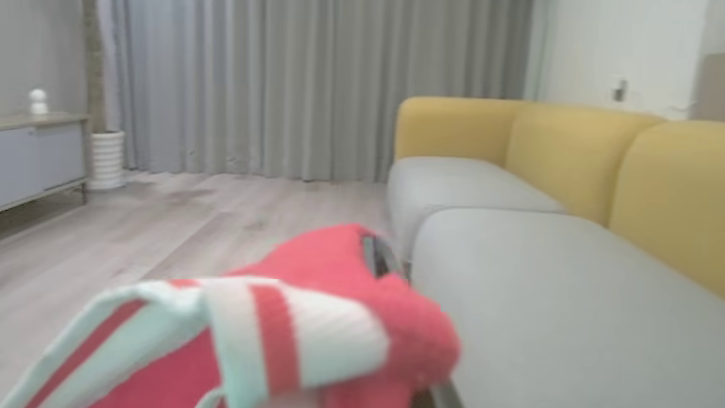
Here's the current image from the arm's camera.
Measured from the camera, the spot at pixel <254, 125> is 3695 mm away.
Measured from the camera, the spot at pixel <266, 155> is 3735 mm away.
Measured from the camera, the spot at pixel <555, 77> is 3040 mm away.
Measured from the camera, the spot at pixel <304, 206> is 2920 mm away.
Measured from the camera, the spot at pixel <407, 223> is 1821 mm away.
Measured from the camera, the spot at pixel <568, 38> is 2893 mm away.
